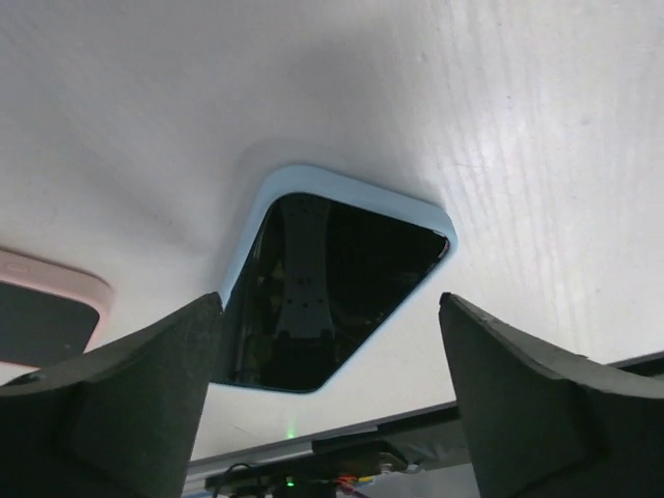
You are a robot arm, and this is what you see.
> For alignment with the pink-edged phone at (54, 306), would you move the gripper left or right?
Left.
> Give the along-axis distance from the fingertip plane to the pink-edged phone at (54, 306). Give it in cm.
0.6 cm.
